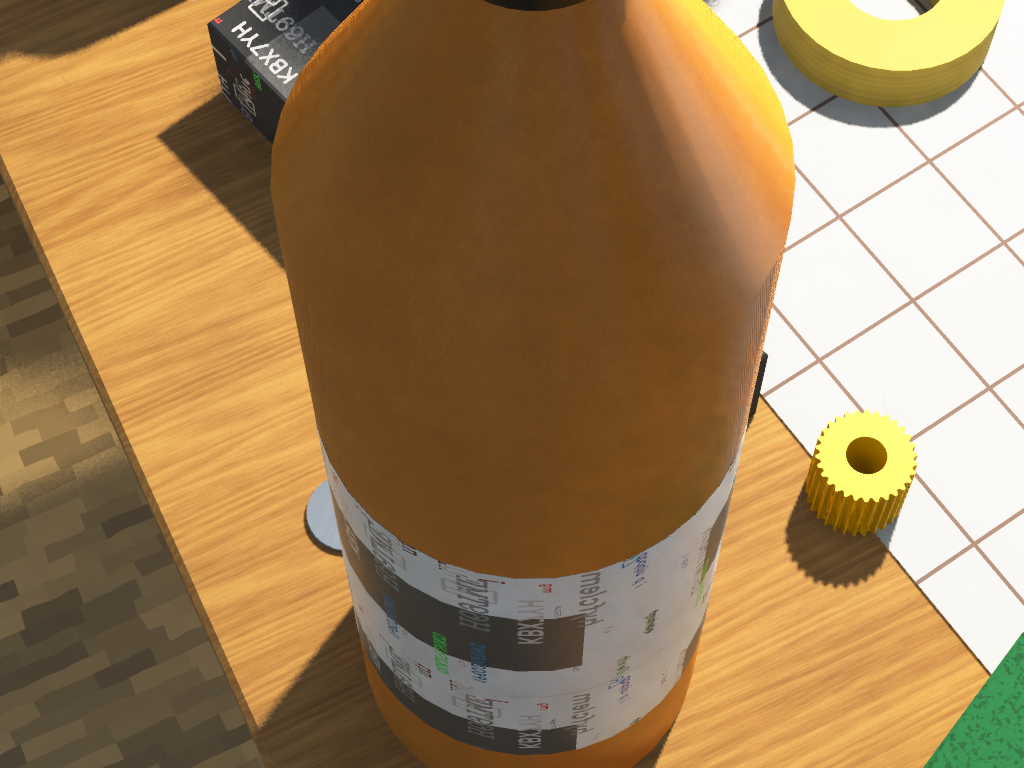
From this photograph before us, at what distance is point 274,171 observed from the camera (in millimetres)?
354

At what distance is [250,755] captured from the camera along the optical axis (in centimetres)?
130.3

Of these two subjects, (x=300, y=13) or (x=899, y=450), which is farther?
(x=300, y=13)

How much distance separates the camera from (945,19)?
2.063 ft

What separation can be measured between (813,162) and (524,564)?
0.265m

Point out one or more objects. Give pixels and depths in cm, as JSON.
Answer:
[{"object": "gear", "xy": [860, 472], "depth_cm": 58.4}]

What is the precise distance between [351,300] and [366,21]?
0.044 meters

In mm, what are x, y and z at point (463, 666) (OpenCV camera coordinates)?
(-10, 61, 459)

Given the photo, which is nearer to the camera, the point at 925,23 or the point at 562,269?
the point at 562,269

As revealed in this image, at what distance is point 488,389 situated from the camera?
33.6cm

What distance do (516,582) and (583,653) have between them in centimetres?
4.7

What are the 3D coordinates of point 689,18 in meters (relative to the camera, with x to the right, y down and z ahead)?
(0.027, -0.056, 0.323)

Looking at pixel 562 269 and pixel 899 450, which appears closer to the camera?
pixel 562 269

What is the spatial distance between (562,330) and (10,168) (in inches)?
13.56

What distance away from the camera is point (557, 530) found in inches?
15.16

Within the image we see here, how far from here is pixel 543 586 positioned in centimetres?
41.0

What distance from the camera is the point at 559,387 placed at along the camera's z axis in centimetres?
33.6

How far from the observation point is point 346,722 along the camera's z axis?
21.82 inches
